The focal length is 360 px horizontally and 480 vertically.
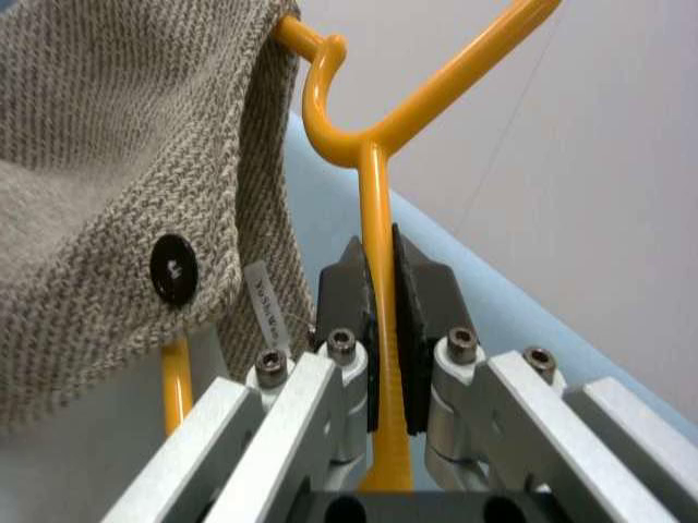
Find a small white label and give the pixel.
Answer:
[262,295]

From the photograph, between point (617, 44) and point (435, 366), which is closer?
point (435, 366)

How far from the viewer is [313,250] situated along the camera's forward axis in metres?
0.66

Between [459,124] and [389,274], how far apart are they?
0.57m

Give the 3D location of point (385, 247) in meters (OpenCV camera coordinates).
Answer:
(0.014, -0.004, 0.121)

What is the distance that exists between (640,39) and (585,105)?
3.47 inches

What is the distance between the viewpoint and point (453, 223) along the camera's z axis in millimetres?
626

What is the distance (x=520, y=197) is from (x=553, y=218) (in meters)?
0.05

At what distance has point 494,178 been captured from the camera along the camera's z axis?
23.42 inches

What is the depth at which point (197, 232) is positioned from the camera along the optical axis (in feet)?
0.46

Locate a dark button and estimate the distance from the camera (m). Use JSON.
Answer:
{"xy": [173, 267], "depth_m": 0.136}

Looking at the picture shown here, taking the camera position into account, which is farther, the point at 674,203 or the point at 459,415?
the point at 674,203

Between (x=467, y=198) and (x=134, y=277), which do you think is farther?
(x=467, y=198)

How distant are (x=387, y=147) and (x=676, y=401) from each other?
0.57 m

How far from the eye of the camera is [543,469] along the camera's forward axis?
0.202 ft

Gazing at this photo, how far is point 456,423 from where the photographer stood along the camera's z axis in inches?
3.42

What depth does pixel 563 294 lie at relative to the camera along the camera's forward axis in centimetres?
54.2

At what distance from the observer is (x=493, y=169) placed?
596 millimetres

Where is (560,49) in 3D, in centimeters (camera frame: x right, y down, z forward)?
(33.6, -25.0, 55.0)
